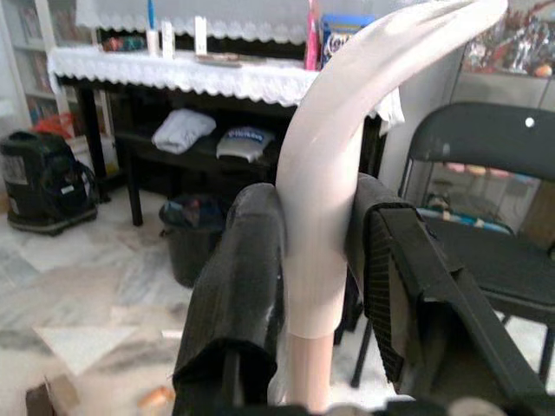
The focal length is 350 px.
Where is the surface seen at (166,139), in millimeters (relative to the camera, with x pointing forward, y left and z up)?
(1303, 425, 231)

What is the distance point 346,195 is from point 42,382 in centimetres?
116.4

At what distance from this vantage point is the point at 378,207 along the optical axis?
0.081 metres

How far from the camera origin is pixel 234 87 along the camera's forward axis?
1.263 meters

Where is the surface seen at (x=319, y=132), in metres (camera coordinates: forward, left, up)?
(0.077, -0.009, 0.015)

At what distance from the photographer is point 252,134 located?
4.360 ft

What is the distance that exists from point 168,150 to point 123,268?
1.610 ft

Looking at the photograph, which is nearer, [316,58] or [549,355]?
[549,355]

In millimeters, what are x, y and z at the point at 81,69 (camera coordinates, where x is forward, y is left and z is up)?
(1454, 834, 554)

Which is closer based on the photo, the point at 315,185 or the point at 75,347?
the point at 315,185

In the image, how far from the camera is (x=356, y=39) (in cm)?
7.3

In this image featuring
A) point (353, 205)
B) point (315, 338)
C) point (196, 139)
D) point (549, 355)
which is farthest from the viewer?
point (196, 139)

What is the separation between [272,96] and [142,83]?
555mm

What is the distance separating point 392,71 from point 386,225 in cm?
3.2

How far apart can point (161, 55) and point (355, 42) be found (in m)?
1.575

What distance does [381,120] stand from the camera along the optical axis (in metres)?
1.144

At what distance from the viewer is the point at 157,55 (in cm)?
143.7

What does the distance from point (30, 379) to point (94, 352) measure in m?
0.156

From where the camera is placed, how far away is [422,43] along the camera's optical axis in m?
0.065

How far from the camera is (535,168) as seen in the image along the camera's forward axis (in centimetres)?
93.5

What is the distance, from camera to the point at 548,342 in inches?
35.69

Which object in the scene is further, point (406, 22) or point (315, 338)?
point (315, 338)

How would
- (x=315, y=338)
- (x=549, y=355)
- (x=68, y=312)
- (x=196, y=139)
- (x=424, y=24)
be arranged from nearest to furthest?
1. (x=424, y=24)
2. (x=315, y=338)
3. (x=549, y=355)
4. (x=68, y=312)
5. (x=196, y=139)
